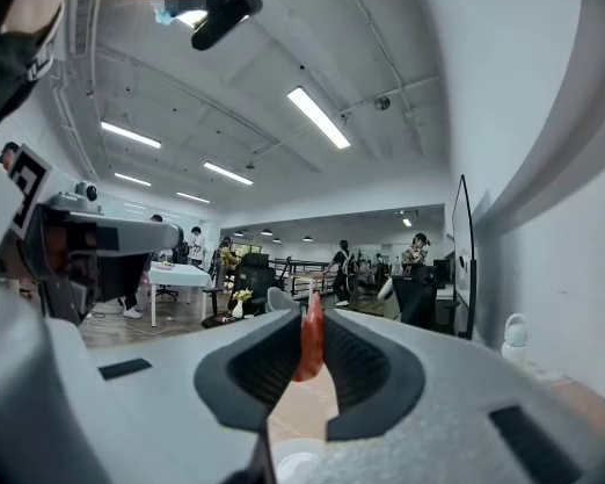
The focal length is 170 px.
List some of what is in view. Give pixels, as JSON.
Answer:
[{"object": "orange-red shrimp", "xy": [311, 351]}, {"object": "white plate", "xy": [293, 467]}]

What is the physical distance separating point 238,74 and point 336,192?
2877 mm

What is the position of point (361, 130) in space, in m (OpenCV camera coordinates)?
(0.910, -1.731, 2.317)

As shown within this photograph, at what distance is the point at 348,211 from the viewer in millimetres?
3514

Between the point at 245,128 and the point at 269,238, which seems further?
the point at 269,238

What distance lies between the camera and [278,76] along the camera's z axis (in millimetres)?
1703

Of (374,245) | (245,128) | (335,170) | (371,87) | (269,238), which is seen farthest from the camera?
(269,238)

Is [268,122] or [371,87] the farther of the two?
[268,122]

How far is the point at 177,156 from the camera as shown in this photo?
4.19 m

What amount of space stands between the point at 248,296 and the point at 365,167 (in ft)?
10.49

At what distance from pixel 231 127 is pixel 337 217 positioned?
302.5cm

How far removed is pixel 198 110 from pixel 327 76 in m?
2.54

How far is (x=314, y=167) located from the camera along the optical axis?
404.7 cm

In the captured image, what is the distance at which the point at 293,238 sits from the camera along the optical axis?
595.6 centimetres

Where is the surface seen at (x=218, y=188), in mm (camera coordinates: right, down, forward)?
(-3179, -1951, 6041)

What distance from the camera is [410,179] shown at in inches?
104.69

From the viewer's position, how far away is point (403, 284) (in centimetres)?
155.8

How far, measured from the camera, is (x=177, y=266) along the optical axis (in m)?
2.72
